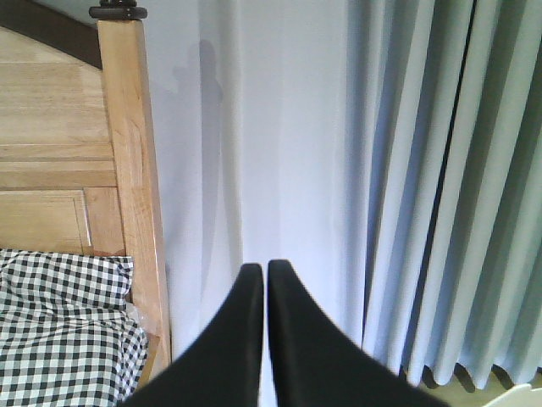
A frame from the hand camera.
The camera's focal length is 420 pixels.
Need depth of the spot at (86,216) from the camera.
~81.1 centimeters.

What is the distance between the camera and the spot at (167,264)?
~93.8 centimeters.

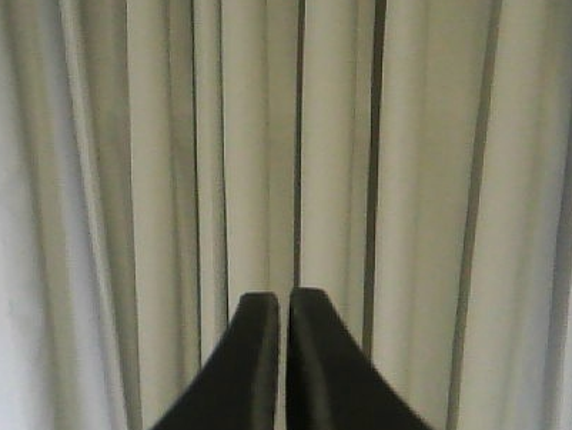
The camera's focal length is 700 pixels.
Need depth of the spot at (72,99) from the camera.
~95.2 centimeters.

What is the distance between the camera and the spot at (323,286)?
~105.0 centimeters.

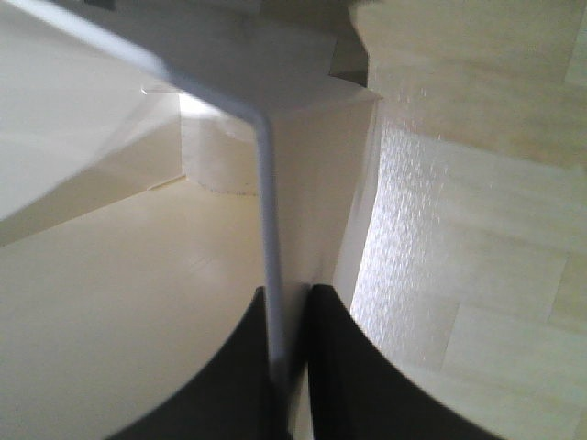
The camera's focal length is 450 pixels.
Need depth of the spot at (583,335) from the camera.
~74.7 centimeters.

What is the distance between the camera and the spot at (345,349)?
~8.4 centimeters.

